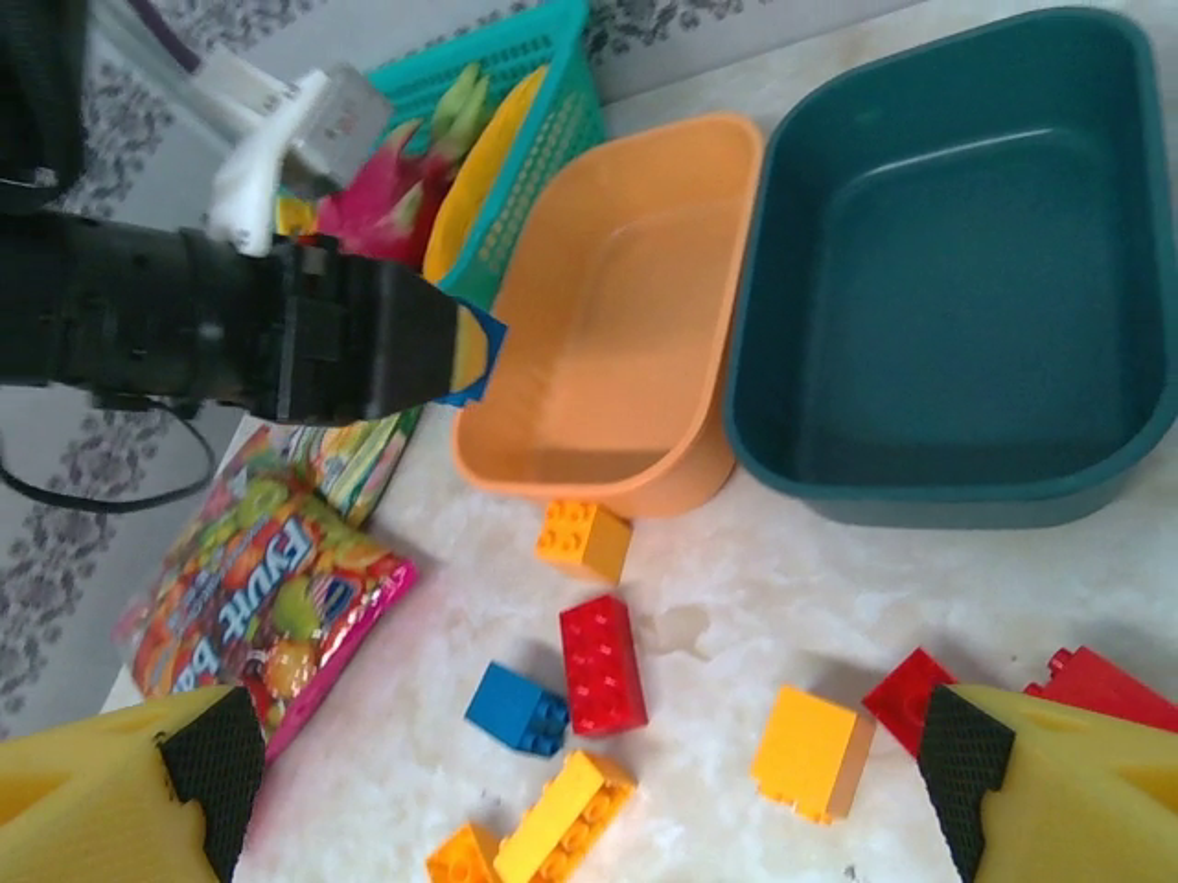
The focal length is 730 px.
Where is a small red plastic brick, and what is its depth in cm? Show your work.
Pixel: (897, 703)
Opposite edges: (887, 730), (945, 671)
Apparent size = sqrt((945 - 887)^2 + (730 - 671)^2) = 83 px
Physical size: about 3.1 cm
Distance = focal length * physical size / apparent size = 730 * 3.1 / 83 = 27.3 cm
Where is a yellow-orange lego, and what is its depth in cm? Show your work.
Pixel: (812, 755)
Opposite edges: (793, 806), (832, 703)
Apparent size = sqrt((832 - 793)^2 + (806 - 703)^2) = 110 px
Physical size: about 4.1 cm
Distance = focal length * physical size / apparent size = 730 * 4.1 / 110 = 27.2 cm
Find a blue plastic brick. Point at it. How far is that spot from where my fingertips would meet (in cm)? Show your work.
Where the fingertips would meet: pixel (594, 722), depth: about 9.3 cm
Blue plastic brick: pixel (512, 709), depth: about 35.3 cm
Forward = object depth - fingertip depth = 35.3 - 9.3 = 26.0 cm
Right of the fingertips: about -3.8 cm
Down from the fingertips: about 9.2 cm
Straight-line distance = sqrt(forward^2 + right^2 + down^2) = sqrt(26.0^2 + (-3.8)^2 + 9.2^2) = 27.8 cm
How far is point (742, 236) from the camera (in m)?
0.363
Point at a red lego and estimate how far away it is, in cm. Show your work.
Pixel: (608, 703)
Opposite edges: (587, 602), (612, 732)
Apparent size = sqrt((612 - 587)^2 + (732 - 602)^2) = 132 px
Physical size: about 6.5 cm
Distance = focal length * physical size / apparent size = 730 * 6.5 / 132 = 35.9 cm
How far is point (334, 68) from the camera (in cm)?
25.3
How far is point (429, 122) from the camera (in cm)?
60.4
